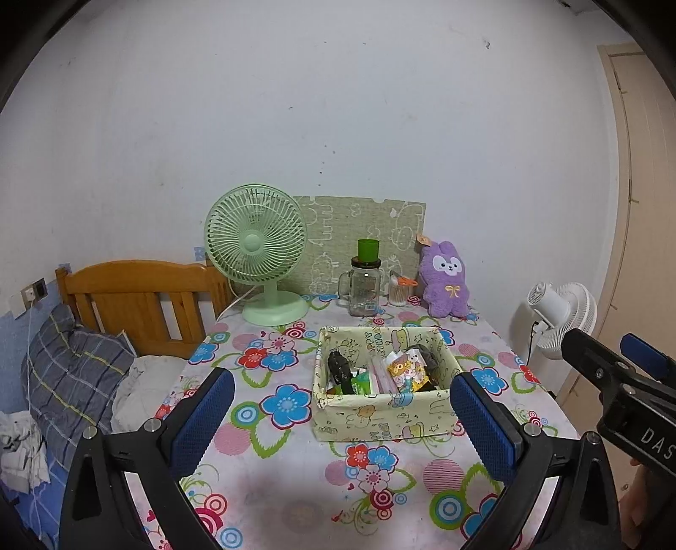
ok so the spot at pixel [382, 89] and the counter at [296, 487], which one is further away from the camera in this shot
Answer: spot at pixel [382, 89]
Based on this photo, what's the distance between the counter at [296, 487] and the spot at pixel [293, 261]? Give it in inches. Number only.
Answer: 16.7
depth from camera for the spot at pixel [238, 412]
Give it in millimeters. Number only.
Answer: 355
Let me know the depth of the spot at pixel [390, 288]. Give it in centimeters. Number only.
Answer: 72.1
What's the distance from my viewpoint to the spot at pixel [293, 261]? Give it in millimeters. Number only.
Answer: 541
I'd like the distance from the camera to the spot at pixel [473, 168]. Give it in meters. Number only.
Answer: 0.644
